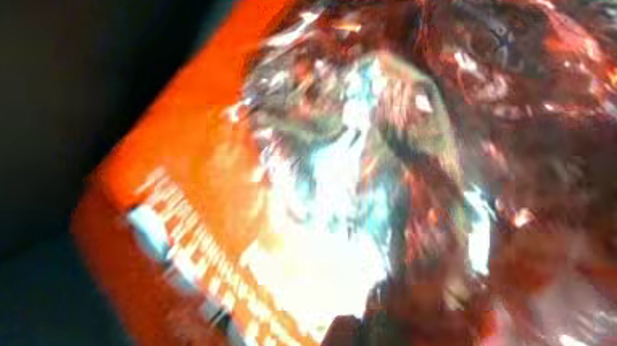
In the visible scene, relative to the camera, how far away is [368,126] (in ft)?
0.377

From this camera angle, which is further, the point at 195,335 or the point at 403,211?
the point at 195,335

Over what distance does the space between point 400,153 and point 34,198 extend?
0.323 ft

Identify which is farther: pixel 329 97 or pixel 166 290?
pixel 166 290

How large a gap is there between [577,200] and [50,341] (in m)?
0.132

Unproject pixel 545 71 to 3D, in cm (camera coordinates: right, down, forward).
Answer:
(4.7, -2.0, 9.9)

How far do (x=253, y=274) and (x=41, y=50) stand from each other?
69mm

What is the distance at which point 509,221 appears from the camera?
0.347ft

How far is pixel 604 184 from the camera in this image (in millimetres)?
98

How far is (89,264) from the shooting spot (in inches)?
6.31

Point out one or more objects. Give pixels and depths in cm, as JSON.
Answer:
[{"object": "crinkled red packet", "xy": [492, 115], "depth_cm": 10.5}]

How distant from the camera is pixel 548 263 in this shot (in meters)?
0.104

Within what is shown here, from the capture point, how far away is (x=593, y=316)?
0.101m

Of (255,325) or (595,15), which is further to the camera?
(255,325)

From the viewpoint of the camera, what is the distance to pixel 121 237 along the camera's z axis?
0.152 m

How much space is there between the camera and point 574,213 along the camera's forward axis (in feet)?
0.331

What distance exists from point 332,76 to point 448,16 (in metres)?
0.028

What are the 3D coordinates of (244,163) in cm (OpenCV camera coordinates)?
(-1.5, -0.2, 13.1)
